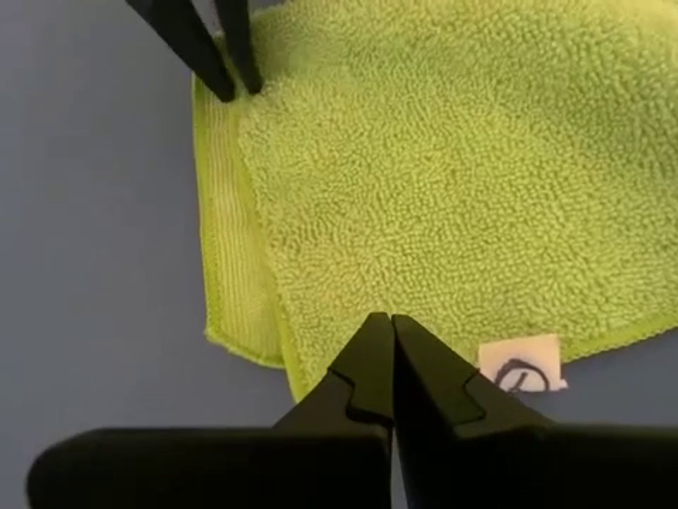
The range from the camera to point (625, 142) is 0.125 meters.
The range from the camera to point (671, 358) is 0.118 meters.
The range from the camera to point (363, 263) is 0.146 meters.
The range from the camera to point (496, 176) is 0.137 meters.
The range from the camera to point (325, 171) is 0.156 meters.
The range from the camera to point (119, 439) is 0.034 meters.
